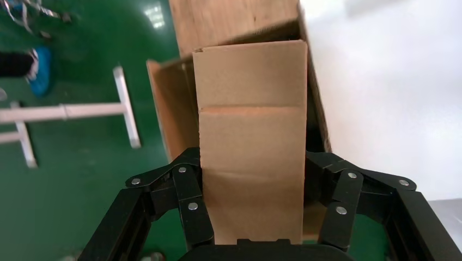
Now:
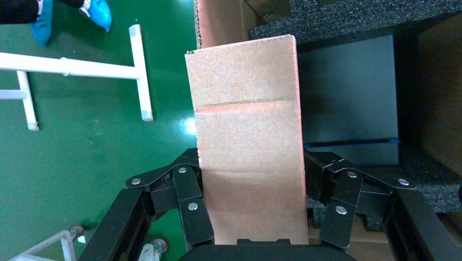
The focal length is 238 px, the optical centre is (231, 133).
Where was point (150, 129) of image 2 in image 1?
[138, 155]
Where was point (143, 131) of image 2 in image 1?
[132, 157]
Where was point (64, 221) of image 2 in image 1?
[65, 247]
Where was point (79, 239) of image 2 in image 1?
out of view
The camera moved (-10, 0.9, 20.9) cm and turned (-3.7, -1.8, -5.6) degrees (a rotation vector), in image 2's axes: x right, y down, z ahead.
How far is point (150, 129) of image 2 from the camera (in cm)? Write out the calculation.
Match in image 1: (138, 155)
Lens distortion: small
Corrected for the turn = (138, 155) rotated by (3.7, 1.8, 5.6) degrees = (146, 131)
Shift in x = 146 - 150 = -4 px, too small to triangulate
Estimated depth ≈ 133.1 cm
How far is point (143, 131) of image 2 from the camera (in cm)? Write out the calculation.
Match in image 1: (132, 157)
Lens distortion: small
Corrected for the turn = (132, 157) rotated by (3.7, 1.8, 5.6) degrees = (140, 132)
Shift in x = 140 - 143 = -3 px, too small to triangulate
Estimated depth ≈ 134.8 cm
